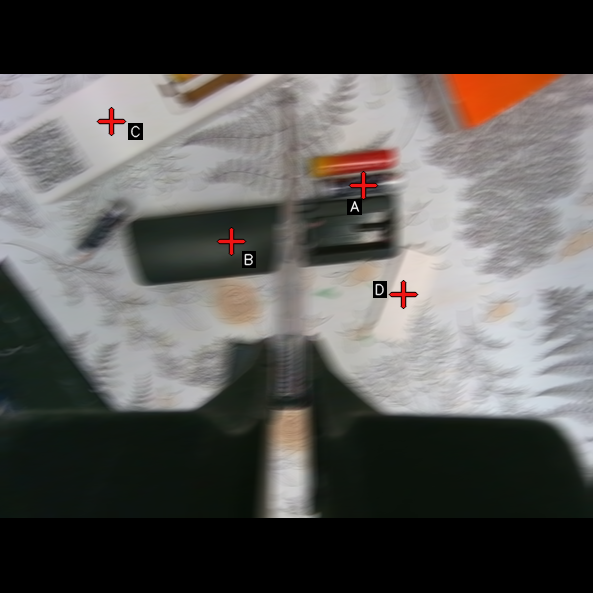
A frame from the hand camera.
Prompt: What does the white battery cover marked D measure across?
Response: 0.025 m

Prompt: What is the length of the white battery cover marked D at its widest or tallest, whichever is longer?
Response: 0.060 m

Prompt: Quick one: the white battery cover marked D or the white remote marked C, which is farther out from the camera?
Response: The white battery cover

